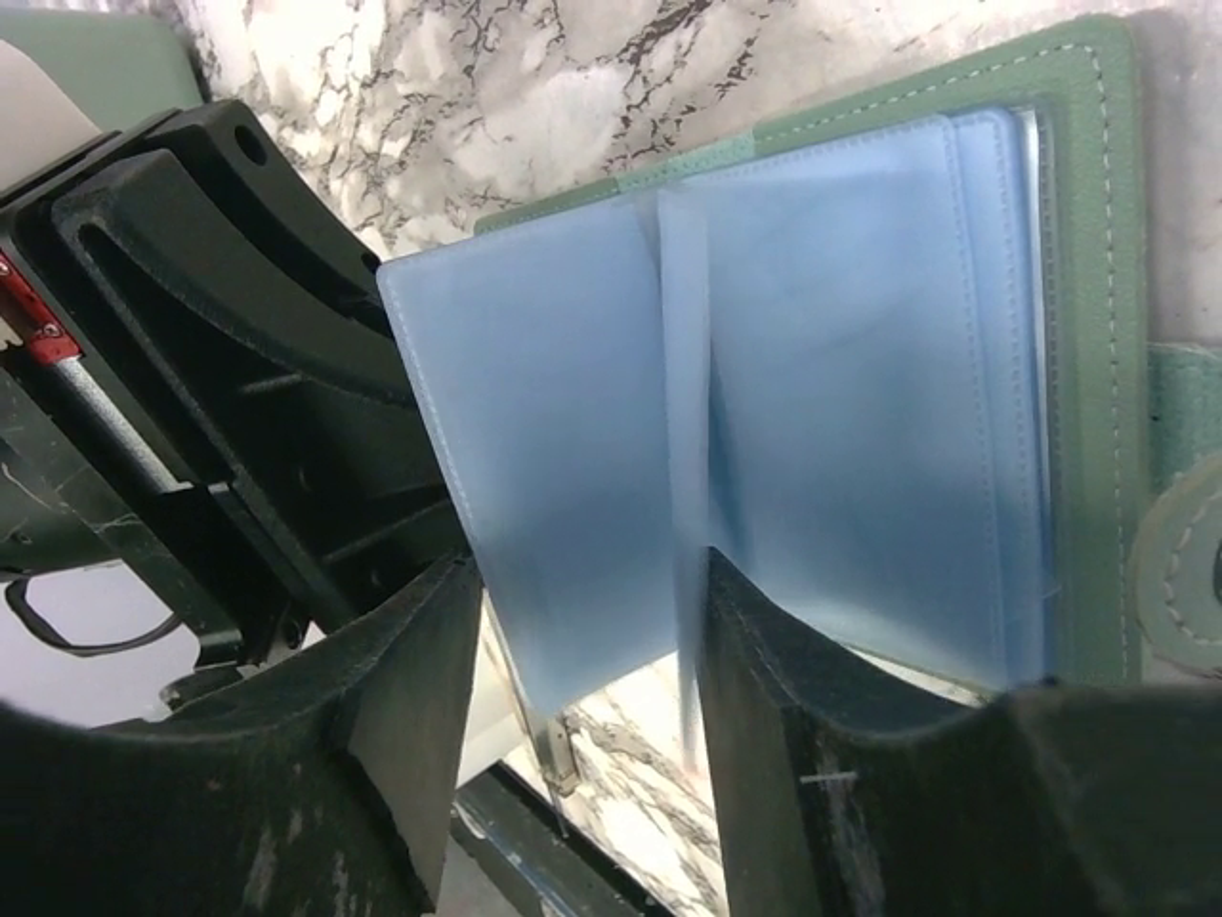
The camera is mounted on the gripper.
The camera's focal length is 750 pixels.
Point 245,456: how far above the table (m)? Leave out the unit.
0.093
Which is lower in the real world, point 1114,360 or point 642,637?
point 1114,360
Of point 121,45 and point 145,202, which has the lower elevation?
point 121,45
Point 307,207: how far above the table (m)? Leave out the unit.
0.062
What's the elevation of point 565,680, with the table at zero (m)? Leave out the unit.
0.057
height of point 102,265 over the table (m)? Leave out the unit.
0.103
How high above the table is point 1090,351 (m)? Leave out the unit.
0.000
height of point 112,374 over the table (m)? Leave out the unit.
0.108
